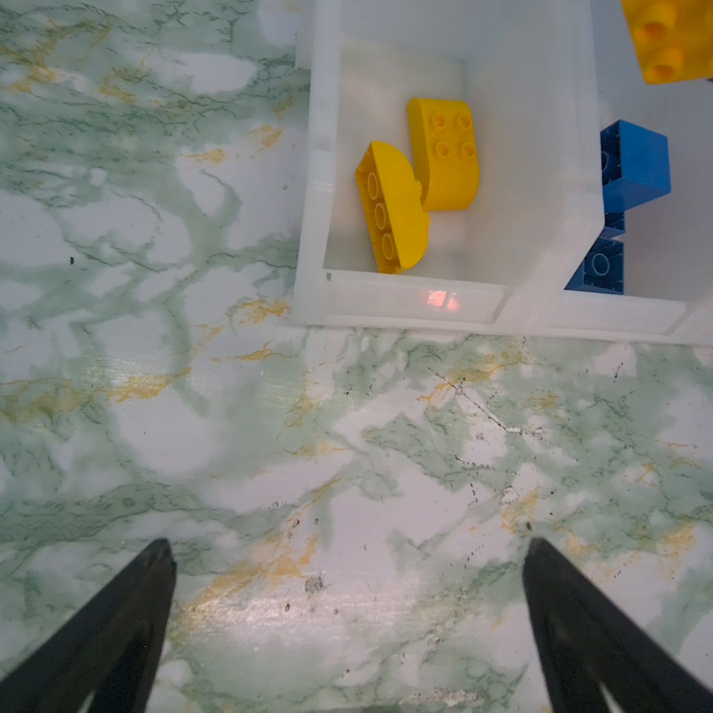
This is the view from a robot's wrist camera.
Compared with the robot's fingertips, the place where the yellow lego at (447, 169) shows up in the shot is higher.
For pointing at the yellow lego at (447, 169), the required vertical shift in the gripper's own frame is up.
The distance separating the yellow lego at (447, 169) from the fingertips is 200 mm.
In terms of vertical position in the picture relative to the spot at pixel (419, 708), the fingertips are further up.
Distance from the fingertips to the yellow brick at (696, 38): 141 mm.
